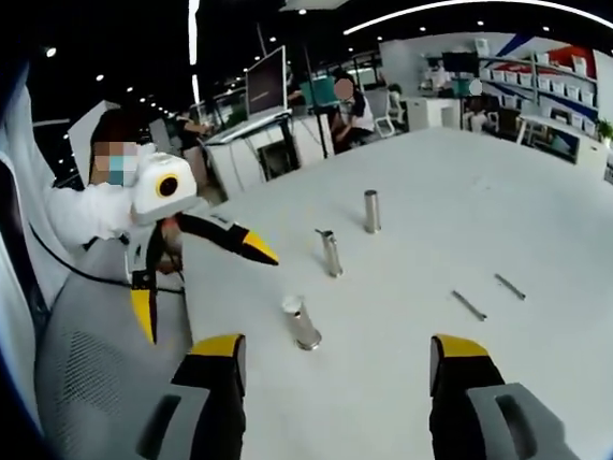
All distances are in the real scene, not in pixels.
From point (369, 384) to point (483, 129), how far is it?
4.44 metres

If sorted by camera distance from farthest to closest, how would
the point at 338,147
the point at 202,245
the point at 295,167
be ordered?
the point at 338,147 > the point at 295,167 > the point at 202,245

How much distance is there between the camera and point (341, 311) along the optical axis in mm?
236

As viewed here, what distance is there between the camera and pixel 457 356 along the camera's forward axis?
7.2cm

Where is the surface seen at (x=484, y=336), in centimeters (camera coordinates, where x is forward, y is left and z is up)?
(15.4, -17.2, -10.4)

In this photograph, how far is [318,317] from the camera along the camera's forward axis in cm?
23.7

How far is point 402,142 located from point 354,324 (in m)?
0.73

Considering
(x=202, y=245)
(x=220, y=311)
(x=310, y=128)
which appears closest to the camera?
(x=220, y=311)

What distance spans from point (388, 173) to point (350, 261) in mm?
315

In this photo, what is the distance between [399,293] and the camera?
23.4 cm

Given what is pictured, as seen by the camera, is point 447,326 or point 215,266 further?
point 215,266

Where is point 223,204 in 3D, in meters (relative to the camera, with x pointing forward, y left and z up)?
(0.592, 0.225, 0.069)

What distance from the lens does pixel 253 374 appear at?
0.19 metres

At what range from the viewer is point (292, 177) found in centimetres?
63.3

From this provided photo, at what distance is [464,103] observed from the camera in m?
2.74

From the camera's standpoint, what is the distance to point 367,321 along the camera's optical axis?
0.22 m

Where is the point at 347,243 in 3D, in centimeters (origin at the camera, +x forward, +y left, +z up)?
(33.1, -6.0, -2.0)

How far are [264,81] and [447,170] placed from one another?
70.5 cm

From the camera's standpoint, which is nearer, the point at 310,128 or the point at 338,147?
the point at 310,128

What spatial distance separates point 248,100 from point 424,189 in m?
0.85

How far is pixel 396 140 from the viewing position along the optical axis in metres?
0.77

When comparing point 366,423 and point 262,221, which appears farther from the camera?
point 262,221

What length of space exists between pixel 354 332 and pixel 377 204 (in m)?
0.18
